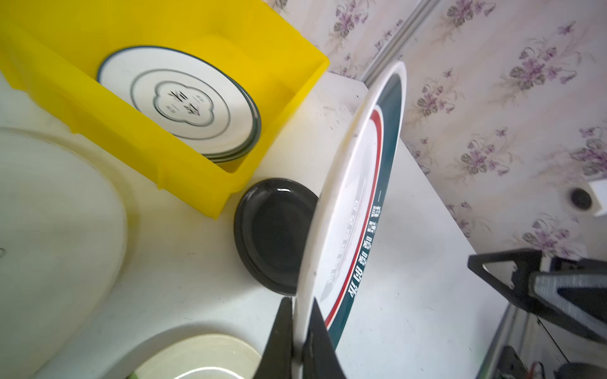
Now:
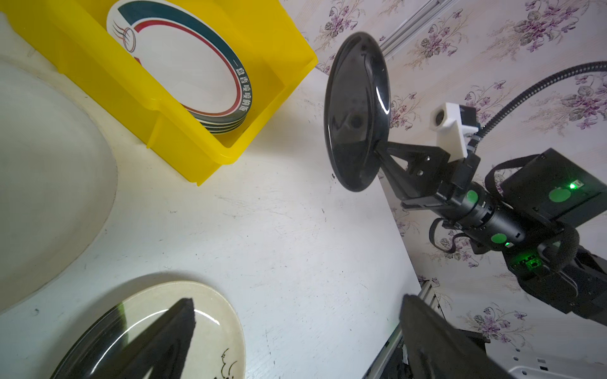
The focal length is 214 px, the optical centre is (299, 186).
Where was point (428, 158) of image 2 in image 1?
moved
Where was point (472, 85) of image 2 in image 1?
[527, 39]
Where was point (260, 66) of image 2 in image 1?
[272, 83]
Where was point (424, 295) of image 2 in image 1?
[514, 310]
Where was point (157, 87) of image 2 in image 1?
[147, 123]
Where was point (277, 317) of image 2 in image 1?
hidden
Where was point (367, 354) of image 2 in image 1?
out of view
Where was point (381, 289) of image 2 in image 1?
[453, 309]
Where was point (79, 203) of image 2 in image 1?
[93, 260]
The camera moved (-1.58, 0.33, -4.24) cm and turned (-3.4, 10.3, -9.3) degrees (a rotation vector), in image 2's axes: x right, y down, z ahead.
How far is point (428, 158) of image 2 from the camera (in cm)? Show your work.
Same point in image 1: it moved, so can't triangulate
Depth by eye ≈ 26.1 cm
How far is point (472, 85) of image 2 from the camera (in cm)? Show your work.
Same point in image 1: (527, 39)
Lens distortion: small, but non-square pixels can throw off triangulation
Depth by eye ≈ 61.5 cm
